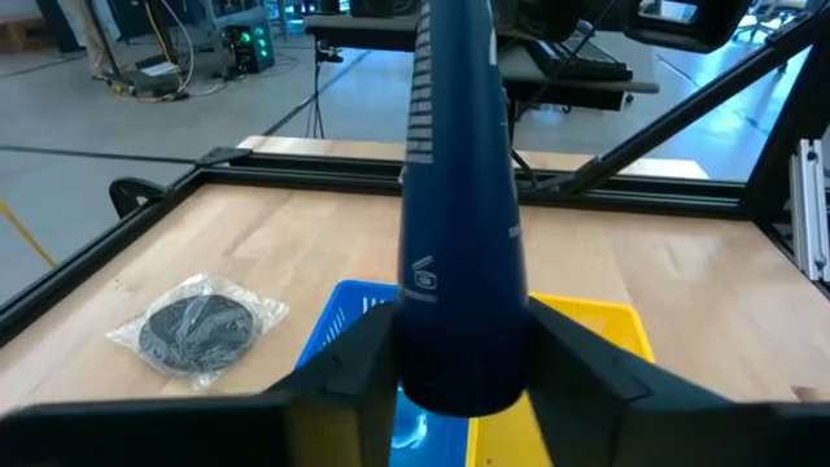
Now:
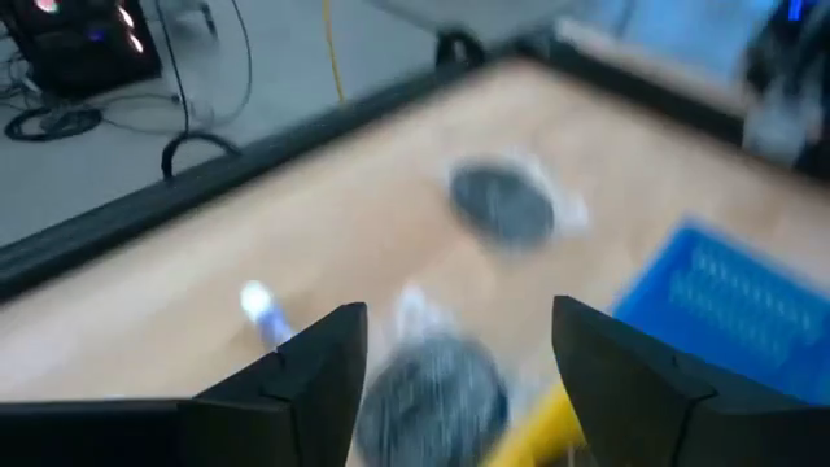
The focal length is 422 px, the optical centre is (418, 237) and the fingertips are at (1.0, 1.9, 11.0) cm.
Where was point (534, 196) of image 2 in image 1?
[234, 311]
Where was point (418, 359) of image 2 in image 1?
out of view
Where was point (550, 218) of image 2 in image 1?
[251, 325]
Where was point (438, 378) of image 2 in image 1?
out of view
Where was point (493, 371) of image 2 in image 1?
out of view
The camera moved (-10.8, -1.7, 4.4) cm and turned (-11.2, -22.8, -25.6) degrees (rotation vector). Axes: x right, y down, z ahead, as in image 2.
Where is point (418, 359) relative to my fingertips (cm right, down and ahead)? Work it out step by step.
In image 1: out of view, so can't triangulate
Depth ≈ 24.7 cm
Right of the camera = (x - centre x) * depth / focal length = (418 - 418) * 24.7 / 422 = 0.0 cm
Down from the camera = (y - centre y) * depth / focal length = (359 - 237) * 24.7 / 422 = 7.1 cm
From the fingertips = (right, down, depth) - fingertips = (0.0, 7.1, 24.7) - (1.0, 1.9, 11.0) = (-1.0, 5.2, 13.7) cm
Between the fingers? no
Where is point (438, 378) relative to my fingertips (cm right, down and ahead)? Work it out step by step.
In image 1: out of view, so can't triangulate
Depth ≈ 23.9 cm
Right of the camera = (x - centre x) * depth / focal length = (438 - 418) * 23.9 / 422 = 1.1 cm
Down from the camera = (y - centre y) * depth / focal length = (378 - 237) * 23.9 / 422 = 8.0 cm
From the fingertips = (right, down, depth) - fingertips = (1.1, 8.0, 23.9) - (1.0, 1.9, 11.0) = (0.1, 6.1, 12.9) cm
Between the fingers? no
